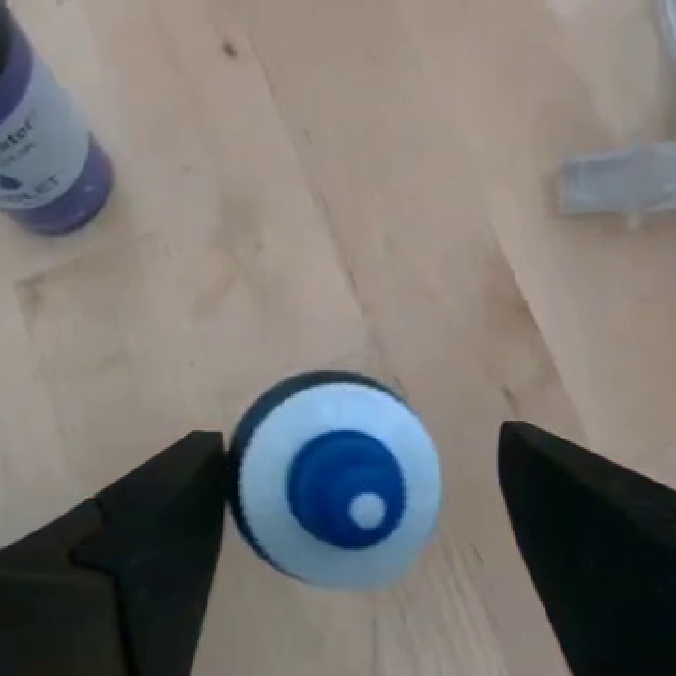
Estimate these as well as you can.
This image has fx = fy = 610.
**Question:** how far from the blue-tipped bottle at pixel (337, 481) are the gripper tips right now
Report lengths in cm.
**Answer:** Looks like 3.2 cm.

